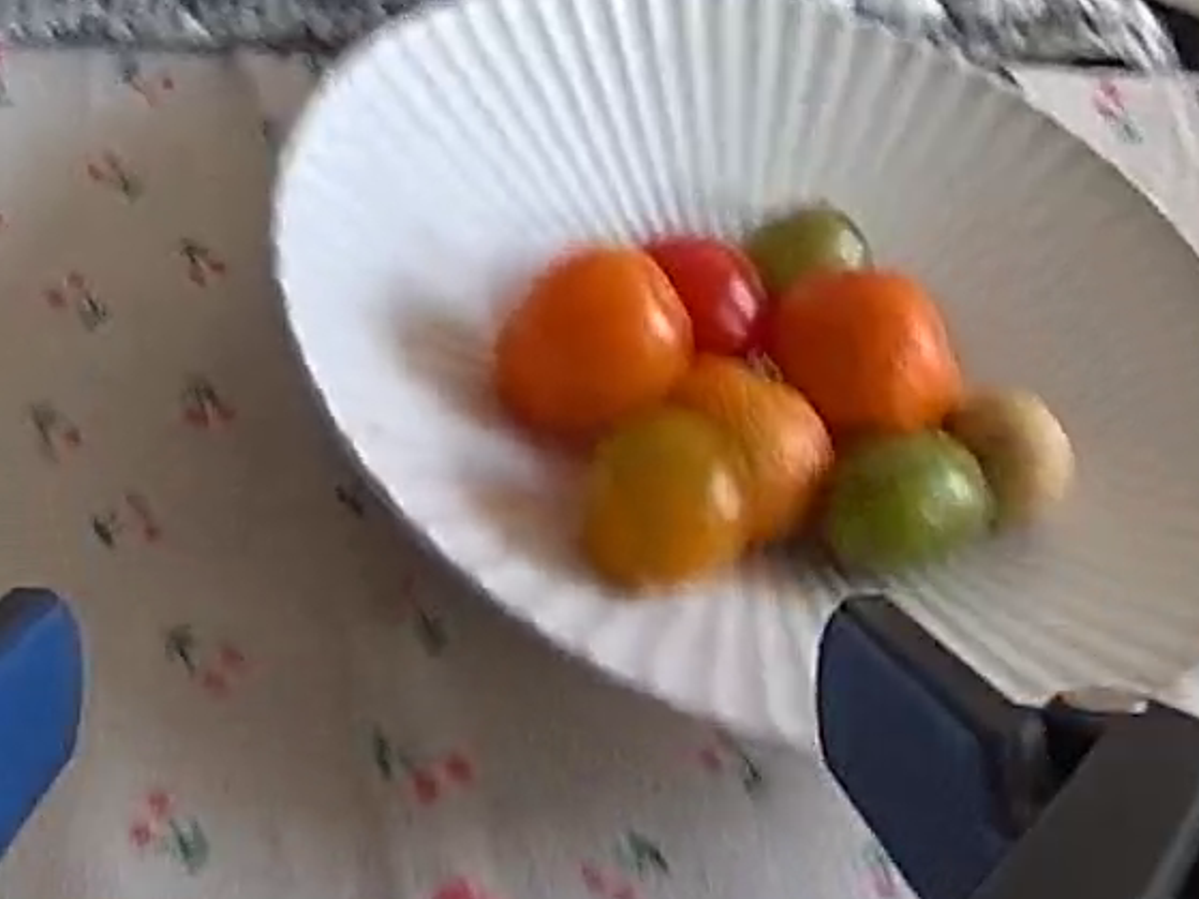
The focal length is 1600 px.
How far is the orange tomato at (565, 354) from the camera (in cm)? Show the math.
Actual span ≈ 3.8 cm
Opposite edges: (495, 392), (677, 295)
Span in pixels = √((677 - 495)² + (392 - 295)²) = 206 px
Depth = focal length · actual span / span in pixels = 1600 · 3.8 / 206 = 29.5 cm
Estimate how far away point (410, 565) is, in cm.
29.1
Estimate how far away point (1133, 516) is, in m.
0.30
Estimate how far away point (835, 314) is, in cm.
30.9
